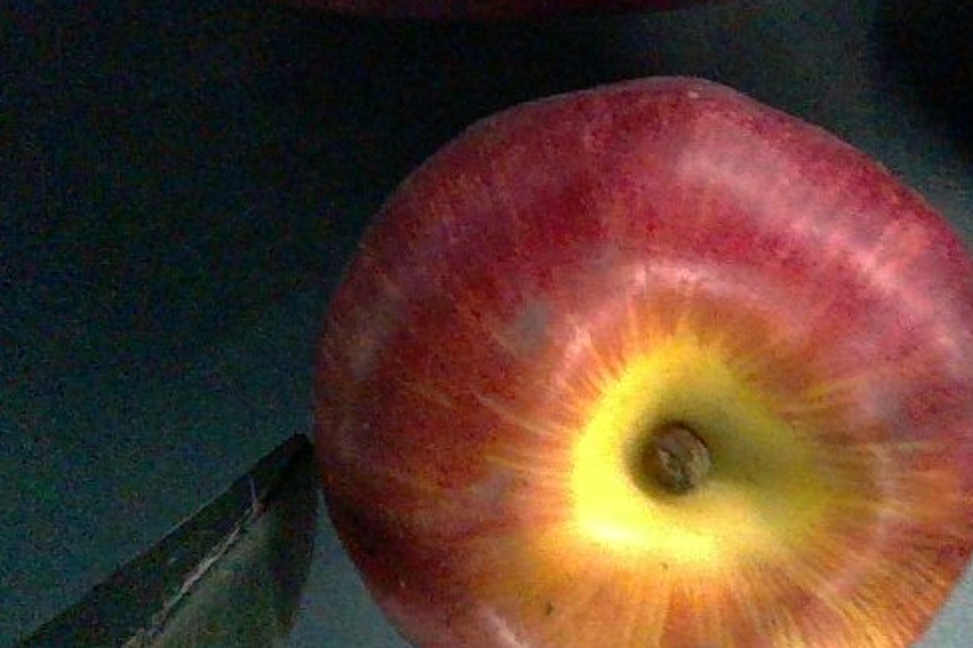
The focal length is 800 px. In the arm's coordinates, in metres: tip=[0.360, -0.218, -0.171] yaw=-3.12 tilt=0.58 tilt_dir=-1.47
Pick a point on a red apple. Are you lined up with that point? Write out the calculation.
Red apple: pixel (659, 405)
Spot straight below the gripper: (641, 470)
Error right in the picture: about 0.000 m
Error up in the picture: about 0.011 m
Picture right, in the arm's axes = (cos(yaw), sin(yaw)) = (cos(-3.12), sin(-3.12)) = (-1.000, -0.022)
Picture up, in the arm's axes = (-sin(yaw), cos(yaw)) = (0.022, -1.000)
Move = error right * picture right + error up * picture up = 0.000 * (-1.000, -0.022) + 0.011 * (0.022, -1.000) = (0.000, -0.011) m
New position = tip + move = (0.360, -0.218) + (0.000, -0.011) = (0.360, -0.229) m
Distance to move = sqrt(0.000^2 + (-0.011)^2) = 0.011 m
Lined up (within 0.02 m)? 0.011 < 0.02, so yes
